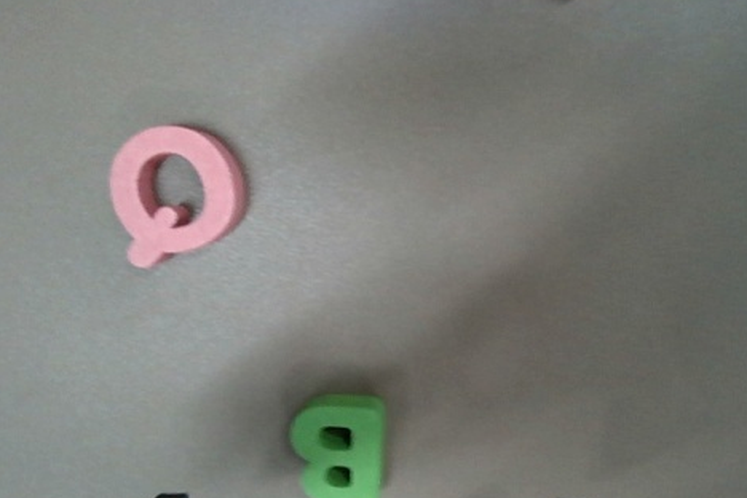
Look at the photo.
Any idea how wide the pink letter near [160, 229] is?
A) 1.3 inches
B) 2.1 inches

A)

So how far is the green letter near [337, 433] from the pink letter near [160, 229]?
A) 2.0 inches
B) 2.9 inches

B)

